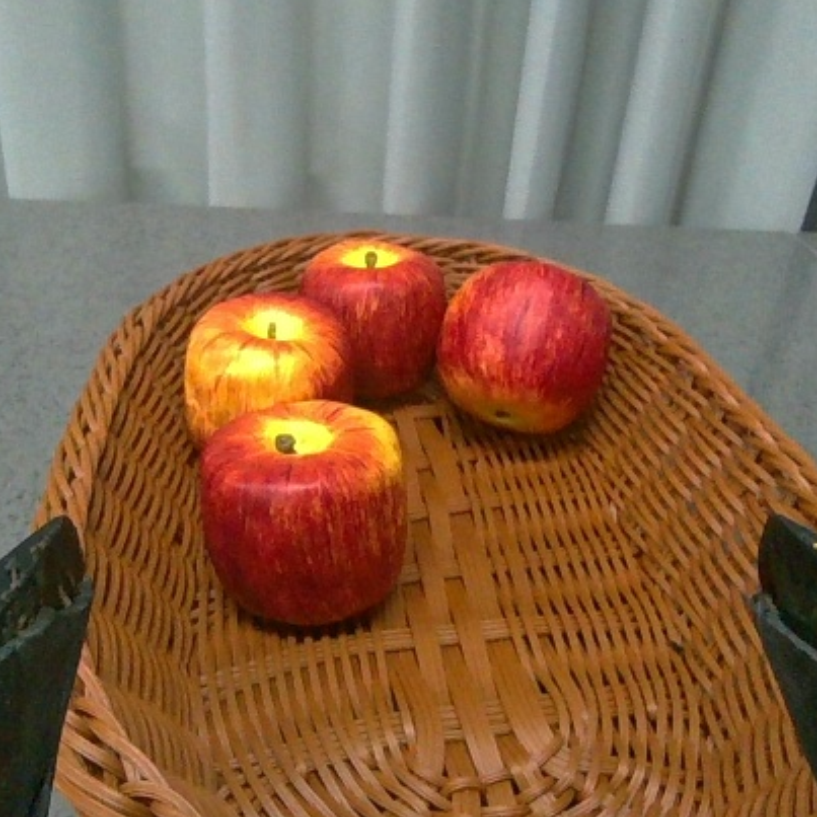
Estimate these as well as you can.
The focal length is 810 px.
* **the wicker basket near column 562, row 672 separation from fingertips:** 18 centimeters.
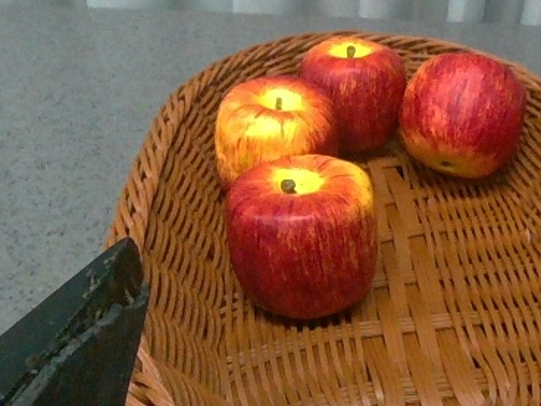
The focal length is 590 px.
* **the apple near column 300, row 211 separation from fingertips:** 14 centimeters.
